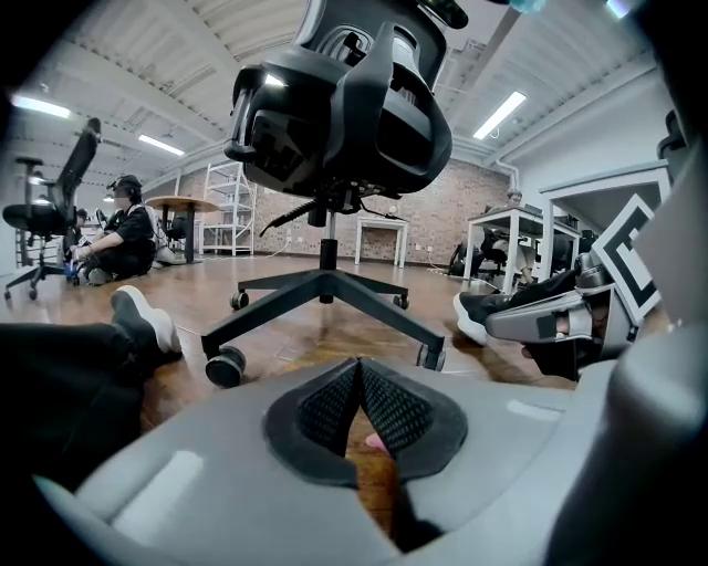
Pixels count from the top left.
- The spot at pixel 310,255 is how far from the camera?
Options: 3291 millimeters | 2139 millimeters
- 3291 millimeters
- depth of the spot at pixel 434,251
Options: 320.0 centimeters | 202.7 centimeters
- 320.0 centimeters
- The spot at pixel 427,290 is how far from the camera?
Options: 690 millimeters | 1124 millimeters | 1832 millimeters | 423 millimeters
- 1124 millimeters
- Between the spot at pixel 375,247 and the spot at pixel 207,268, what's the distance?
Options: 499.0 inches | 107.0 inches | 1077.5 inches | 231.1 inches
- 107.0 inches
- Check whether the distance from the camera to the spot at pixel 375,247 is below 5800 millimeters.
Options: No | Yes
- Yes
